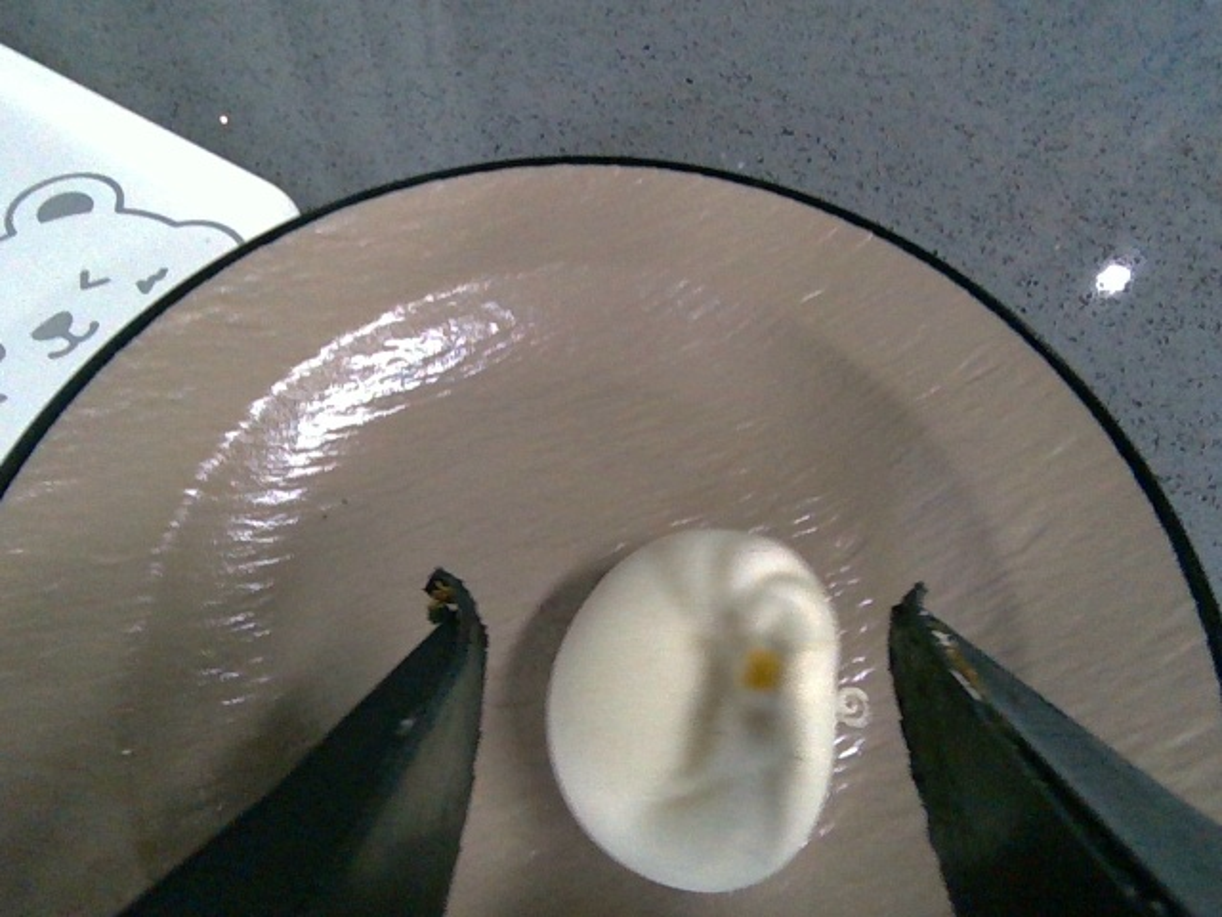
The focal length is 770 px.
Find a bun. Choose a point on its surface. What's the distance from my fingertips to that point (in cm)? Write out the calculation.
Where the fingertips would meet: pixel (677, 630), depth ≈ 10.2 cm
Bun: pixel (690, 705), depth ≈ 11.4 cm
Forward = object depth − fingertip depth = 11.4 − 10.2 = 1.2 cm
Right of the fingertips ≈ 0.3 cm
Down from the fingertips ≈ 1.4 cm
Straight-line distance = √(forward² + right² + down²) = √(1.2² + 0.3² + 1.4²) = 1.9 cm
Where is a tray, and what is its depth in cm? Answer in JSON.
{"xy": [88, 249], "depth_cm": 24.4}
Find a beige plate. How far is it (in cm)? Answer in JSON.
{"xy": [571, 344], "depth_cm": 18.3}
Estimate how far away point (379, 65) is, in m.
0.306
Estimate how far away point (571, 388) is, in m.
0.180
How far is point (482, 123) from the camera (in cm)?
28.5
